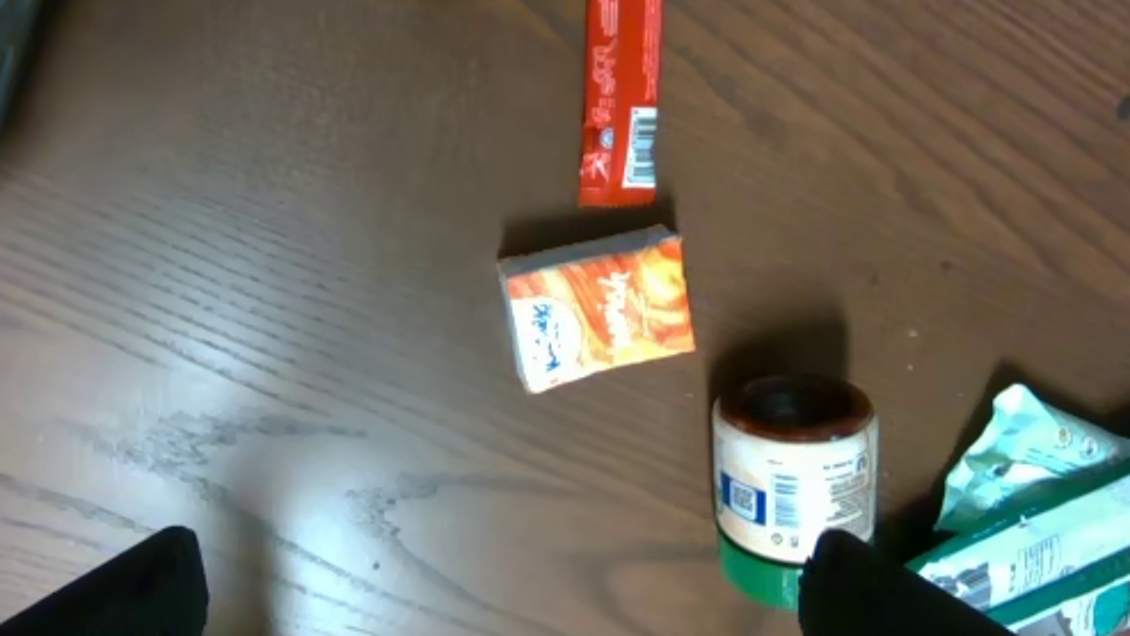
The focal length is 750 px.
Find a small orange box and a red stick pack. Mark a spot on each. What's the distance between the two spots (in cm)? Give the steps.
Small orange box: pixel (595, 293), depth ≈ 29.3 cm
Red stick pack: pixel (632, 175), depth ≈ 30.5 cm
Difference across the image ≈ 5.2 cm
Depth difference = 30.5 - 29.3 = 1.2 cm
Total distance = sqrt(difference across the image^2 + depth difference^2) = sqrt(5.2^2 + 1.2^2) = 5.3 cm
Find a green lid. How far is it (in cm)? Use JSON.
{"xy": [769, 579], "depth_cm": 31.8}
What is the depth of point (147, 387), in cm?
30.6
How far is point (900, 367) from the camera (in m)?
0.364
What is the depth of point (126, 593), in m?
0.080
